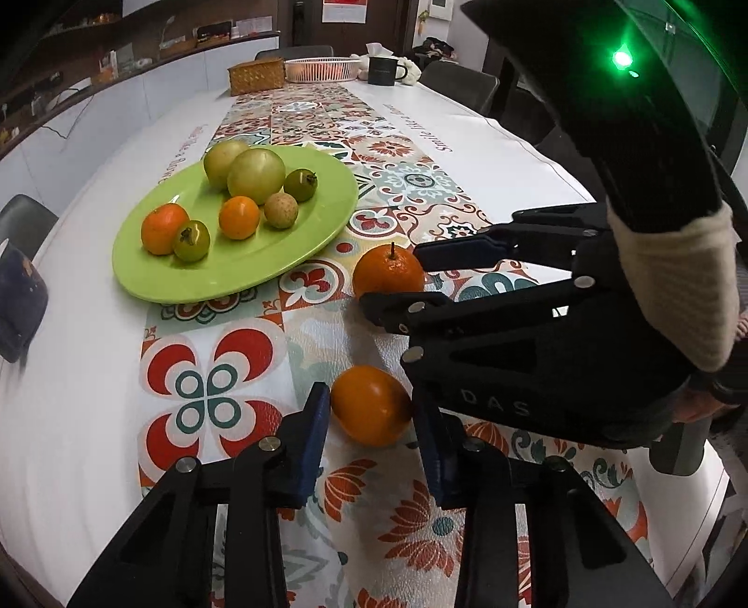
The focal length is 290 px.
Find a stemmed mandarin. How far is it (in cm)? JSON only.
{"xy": [388, 274], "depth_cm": 14.7}
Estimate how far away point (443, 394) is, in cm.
8.0
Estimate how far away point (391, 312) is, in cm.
12.8
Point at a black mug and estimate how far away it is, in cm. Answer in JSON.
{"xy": [384, 70], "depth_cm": 61.0}
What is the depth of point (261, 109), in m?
0.439
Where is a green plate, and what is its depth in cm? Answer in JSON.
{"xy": [243, 276], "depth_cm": 15.6}
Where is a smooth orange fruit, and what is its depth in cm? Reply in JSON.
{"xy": [372, 405], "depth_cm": 10.9}
